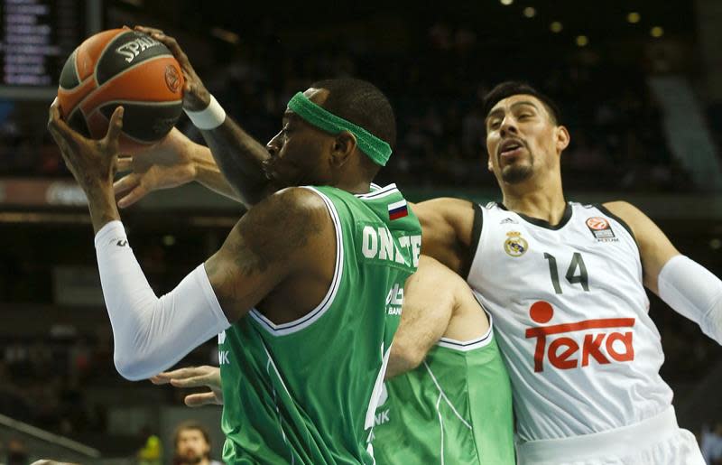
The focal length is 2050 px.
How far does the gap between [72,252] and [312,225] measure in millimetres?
33809

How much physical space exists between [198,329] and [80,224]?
28.6 meters

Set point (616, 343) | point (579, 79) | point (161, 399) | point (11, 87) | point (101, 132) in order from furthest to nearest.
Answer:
point (579, 79)
point (161, 399)
point (11, 87)
point (616, 343)
point (101, 132)

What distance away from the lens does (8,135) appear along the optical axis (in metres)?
30.8

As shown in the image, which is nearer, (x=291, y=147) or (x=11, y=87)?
(x=291, y=147)

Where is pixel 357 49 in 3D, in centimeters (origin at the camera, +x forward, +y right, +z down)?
(3826, -6, -342)

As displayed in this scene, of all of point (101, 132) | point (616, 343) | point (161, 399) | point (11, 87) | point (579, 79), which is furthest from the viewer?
point (579, 79)

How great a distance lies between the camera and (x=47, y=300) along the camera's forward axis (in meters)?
37.0

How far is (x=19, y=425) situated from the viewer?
2598cm

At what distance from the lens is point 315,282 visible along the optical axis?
16.2ft

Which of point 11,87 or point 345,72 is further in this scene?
point 345,72

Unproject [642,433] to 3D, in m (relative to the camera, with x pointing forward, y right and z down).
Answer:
(7.55, 1.04, 0.74)

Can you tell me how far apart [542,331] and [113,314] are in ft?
10.1

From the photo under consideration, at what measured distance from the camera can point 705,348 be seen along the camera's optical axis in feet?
107

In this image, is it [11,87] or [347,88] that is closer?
[347,88]

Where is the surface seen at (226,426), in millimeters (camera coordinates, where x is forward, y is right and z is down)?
(5088, -332, 481)

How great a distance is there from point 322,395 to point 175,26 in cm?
3602

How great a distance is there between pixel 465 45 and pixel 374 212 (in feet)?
106

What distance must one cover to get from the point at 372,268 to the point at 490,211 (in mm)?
3069

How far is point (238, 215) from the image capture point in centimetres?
3182

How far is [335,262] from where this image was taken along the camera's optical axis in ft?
16.3

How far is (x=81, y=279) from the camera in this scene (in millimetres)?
37066

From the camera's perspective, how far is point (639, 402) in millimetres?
7594
